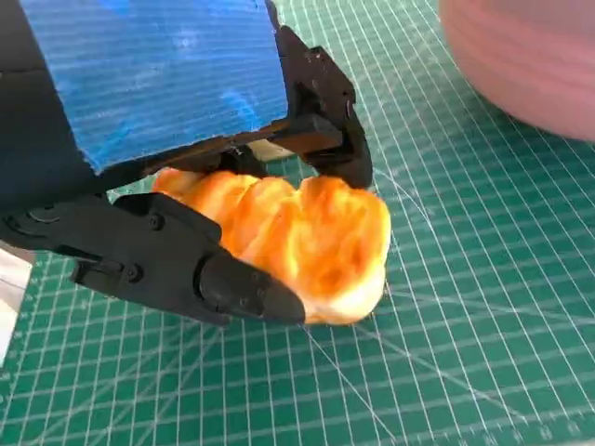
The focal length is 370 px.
Operator: The bread near column 302, row 240 is how far from the camera, in cm? Spell it out.
Robot: thirteen centimetres
Operator: Judging from the image, how far is the surface at column 582, row 253 from the surface at column 568, row 143, in cm? Spell it out.
Robot: seven centimetres
Operator: How far back from the lens is the surface at column 568, row 143, in cm? Spell it out.
Robot: nineteen centimetres
